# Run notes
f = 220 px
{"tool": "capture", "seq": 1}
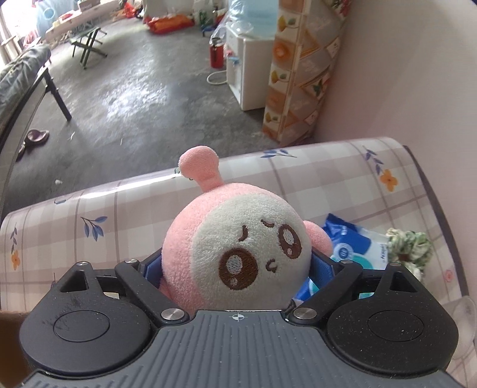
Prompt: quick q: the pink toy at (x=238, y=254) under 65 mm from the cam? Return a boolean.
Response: False

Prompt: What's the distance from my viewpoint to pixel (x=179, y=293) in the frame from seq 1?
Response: 102 mm.

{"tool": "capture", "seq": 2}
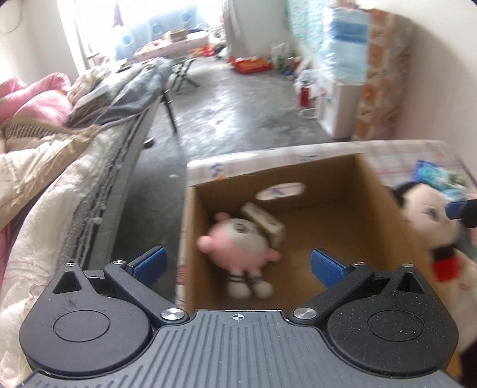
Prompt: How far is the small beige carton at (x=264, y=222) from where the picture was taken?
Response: 341 mm.

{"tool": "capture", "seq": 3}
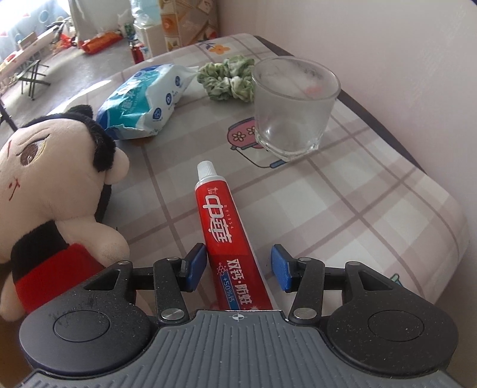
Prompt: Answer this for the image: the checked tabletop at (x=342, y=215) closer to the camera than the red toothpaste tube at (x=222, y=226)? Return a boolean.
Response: False

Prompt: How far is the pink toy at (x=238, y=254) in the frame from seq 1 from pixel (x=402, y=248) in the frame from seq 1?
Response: 237 mm.

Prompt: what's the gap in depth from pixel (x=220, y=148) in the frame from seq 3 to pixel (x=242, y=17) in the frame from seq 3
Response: 317 mm.

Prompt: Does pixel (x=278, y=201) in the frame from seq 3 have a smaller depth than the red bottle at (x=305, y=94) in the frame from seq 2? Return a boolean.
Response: True

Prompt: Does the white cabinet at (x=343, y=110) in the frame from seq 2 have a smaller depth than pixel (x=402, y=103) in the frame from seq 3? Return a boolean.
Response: False

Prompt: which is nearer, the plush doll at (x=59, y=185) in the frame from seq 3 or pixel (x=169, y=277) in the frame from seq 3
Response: Pixel (x=169, y=277) in the frame from seq 3.

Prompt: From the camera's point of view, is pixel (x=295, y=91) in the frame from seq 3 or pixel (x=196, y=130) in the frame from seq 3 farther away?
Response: Pixel (x=196, y=130) in the frame from seq 3.

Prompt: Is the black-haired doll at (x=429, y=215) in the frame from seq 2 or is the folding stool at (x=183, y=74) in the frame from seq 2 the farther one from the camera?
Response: The folding stool.

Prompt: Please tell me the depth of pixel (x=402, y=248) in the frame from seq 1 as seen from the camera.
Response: 219 mm.

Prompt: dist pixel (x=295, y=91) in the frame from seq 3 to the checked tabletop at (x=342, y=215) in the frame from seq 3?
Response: 118 mm.

